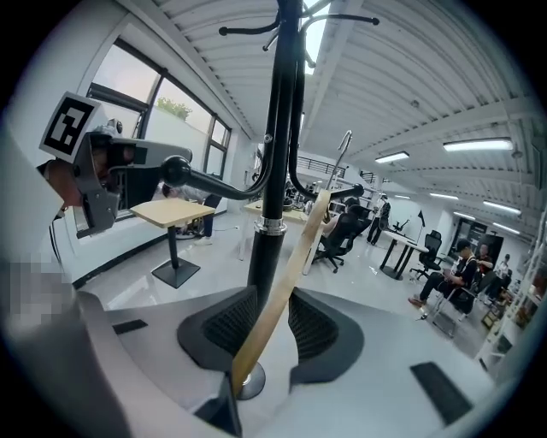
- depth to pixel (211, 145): 106.5 inches
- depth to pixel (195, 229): 82.2 inches
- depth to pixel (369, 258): 100.7 inches
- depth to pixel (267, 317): 3.3 inches
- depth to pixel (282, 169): 6.4 inches
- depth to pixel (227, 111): 90.3 inches
